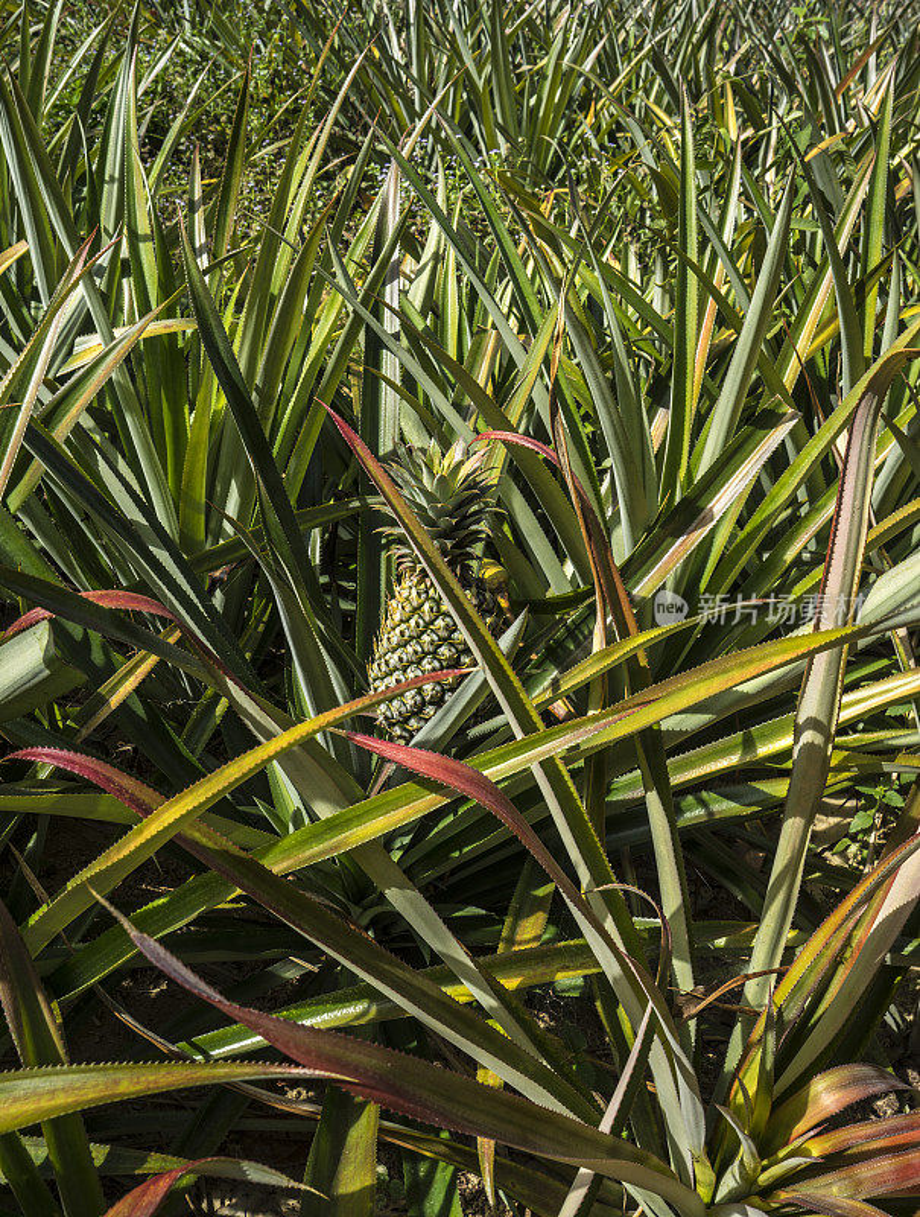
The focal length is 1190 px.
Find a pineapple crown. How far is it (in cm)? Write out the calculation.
Pixel: (444, 502)
Edges: (432, 441), (460, 574)
Size in pixels = √((460 − 432)² + (574 − 441)²) = 136 px
True size ≈ 13.3 cm
Depth = focal length × true size ÷ size in pixels = 1190 × 13.3 ÷ 136 = 116.4 cm
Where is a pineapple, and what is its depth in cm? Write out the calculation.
Pixel: (414, 591)
Edges: (405, 740), (456, 444)
Size in pixels = √((456 − 405)² + (740 − 444)²) = 300 px
True size ≈ 29.7 cm
Depth = focal length × true size ÷ size in pixels = 1190 × 29.7 ÷ 300 = 117.8 cm
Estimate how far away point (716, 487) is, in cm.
127.3
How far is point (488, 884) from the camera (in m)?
1.293
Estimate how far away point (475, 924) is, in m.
1.251
